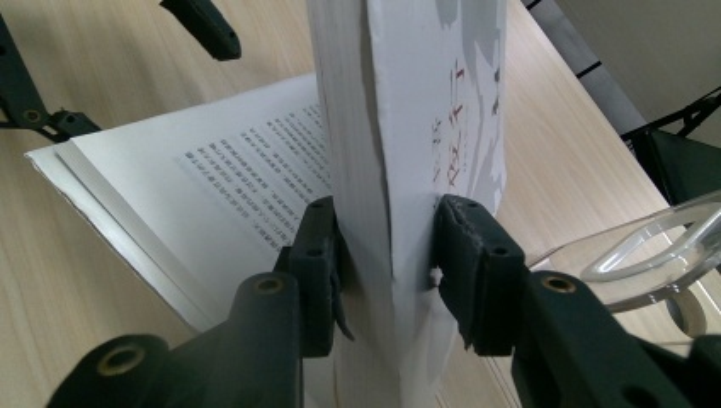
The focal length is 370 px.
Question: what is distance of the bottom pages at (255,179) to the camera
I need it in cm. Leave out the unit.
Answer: 16.3

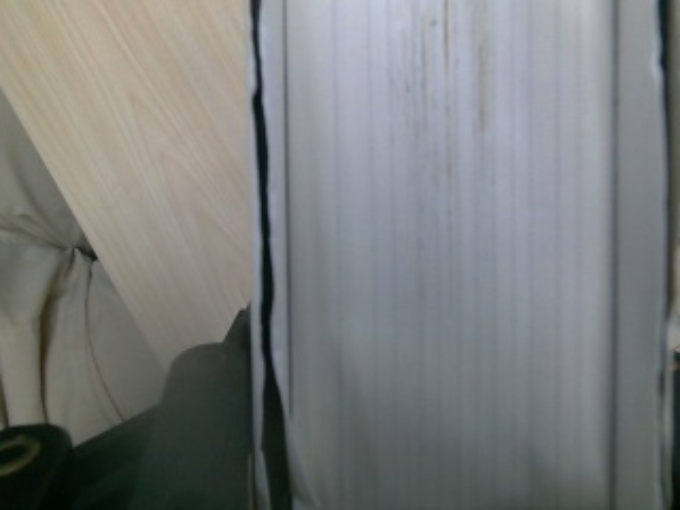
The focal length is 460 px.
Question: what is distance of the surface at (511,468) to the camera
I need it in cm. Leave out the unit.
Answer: 6.1

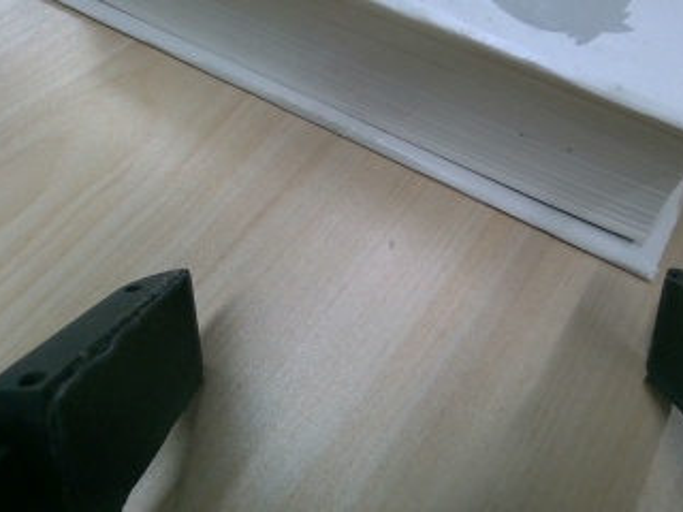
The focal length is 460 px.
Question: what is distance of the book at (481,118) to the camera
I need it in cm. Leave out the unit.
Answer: 10.1

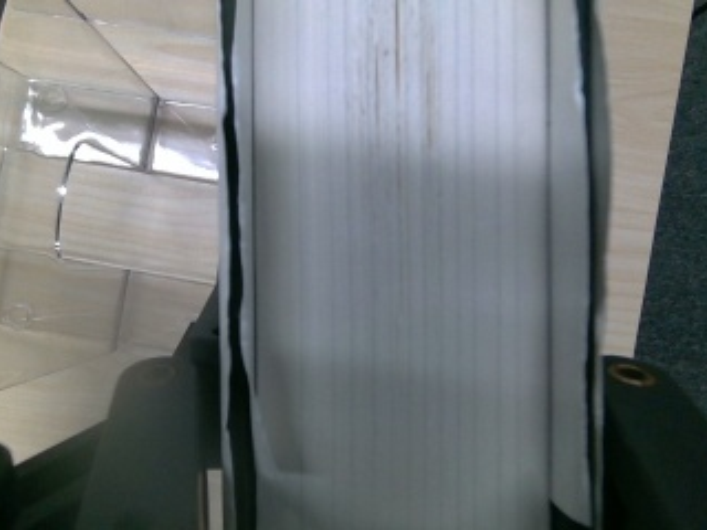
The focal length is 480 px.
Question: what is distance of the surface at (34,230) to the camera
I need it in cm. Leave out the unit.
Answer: 25.6

